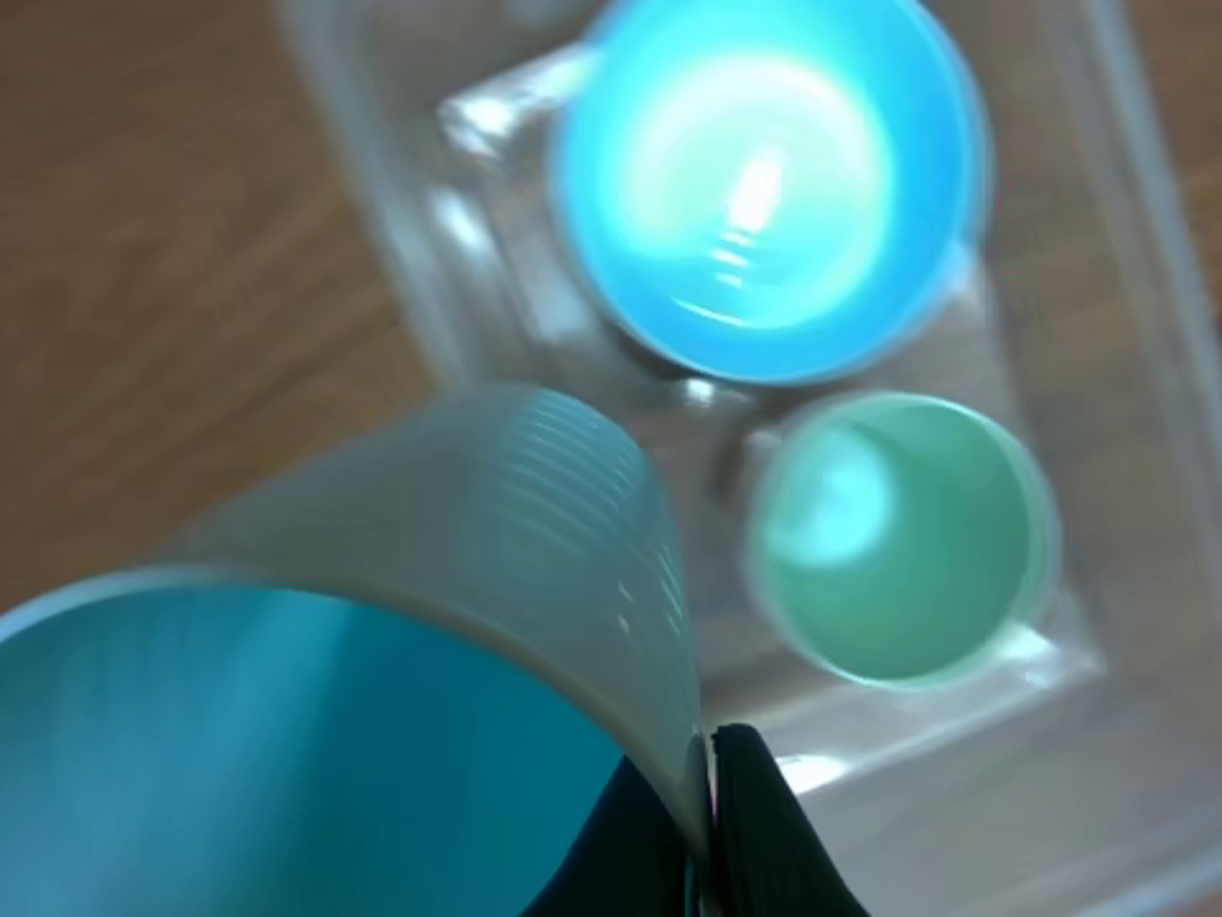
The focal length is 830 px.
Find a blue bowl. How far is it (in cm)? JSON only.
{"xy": [770, 151], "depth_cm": 27.4}
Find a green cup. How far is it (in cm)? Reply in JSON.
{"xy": [899, 508], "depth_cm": 26.2}
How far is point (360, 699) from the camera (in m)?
0.13
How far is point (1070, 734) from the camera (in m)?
0.34
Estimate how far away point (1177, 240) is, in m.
0.31
